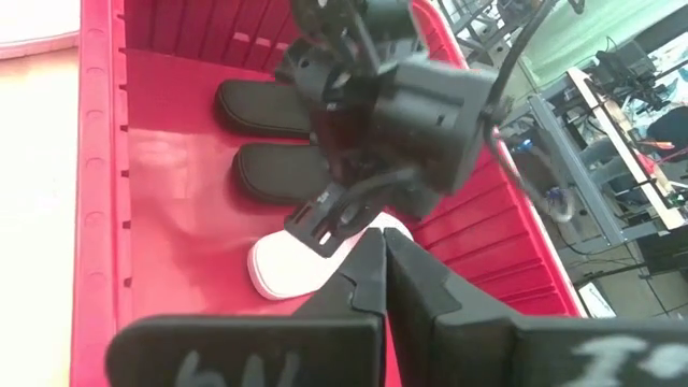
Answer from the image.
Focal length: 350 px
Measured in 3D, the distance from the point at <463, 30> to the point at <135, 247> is 3.6 metres.
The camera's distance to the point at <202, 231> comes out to 0.4 metres.
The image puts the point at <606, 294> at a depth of 2.7 metres.
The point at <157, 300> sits 0.4 metres from the camera.
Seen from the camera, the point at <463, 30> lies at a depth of 3.3 metres.
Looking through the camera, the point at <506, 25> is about 3.3 metres away.
